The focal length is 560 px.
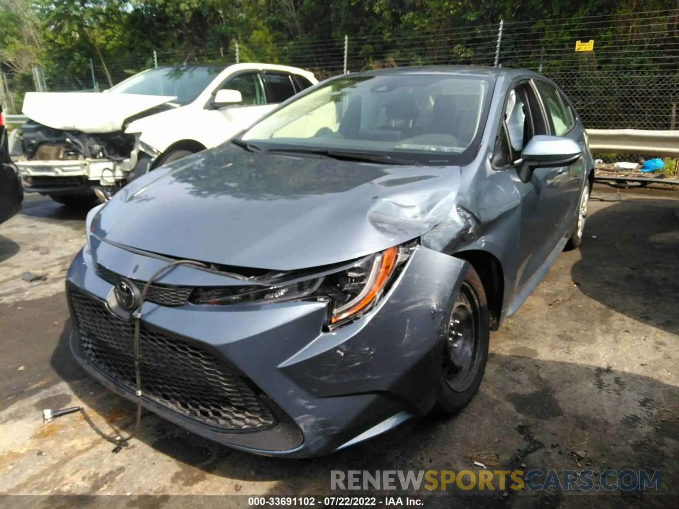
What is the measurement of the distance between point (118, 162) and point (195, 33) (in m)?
17.8

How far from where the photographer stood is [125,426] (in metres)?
2.55

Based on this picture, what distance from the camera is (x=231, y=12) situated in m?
19.8

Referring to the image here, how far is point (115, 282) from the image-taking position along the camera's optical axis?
2.20 meters

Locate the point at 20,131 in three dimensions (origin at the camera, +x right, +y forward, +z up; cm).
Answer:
(-340, 593, 131)

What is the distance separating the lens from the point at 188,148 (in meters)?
5.66

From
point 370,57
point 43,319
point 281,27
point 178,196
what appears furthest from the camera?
point 281,27

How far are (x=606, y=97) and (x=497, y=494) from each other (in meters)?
10.0

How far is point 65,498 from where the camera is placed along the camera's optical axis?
212 cm

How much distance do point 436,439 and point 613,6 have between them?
11.7 m

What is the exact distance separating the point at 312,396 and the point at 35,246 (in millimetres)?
4288

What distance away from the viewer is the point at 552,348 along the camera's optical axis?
3.30m

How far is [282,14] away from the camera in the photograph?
18.8 metres

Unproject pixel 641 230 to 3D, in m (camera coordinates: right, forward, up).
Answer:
(3.10, 5.71, 0.24)

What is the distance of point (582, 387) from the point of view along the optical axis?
2.89 m

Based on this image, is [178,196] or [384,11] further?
[384,11]

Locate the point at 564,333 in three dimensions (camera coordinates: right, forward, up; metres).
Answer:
(1.42, 3.50, -0.50)

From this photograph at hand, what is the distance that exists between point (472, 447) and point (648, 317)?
79.6 inches

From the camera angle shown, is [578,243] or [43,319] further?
[578,243]

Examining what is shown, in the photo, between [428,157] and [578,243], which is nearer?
[428,157]

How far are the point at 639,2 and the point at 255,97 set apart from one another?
27.5 feet

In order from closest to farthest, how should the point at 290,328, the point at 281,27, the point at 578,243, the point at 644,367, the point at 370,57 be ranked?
the point at 290,328 < the point at 644,367 < the point at 578,243 < the point at 370,57 < the point at 281,27

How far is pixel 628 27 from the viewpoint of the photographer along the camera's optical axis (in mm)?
10391
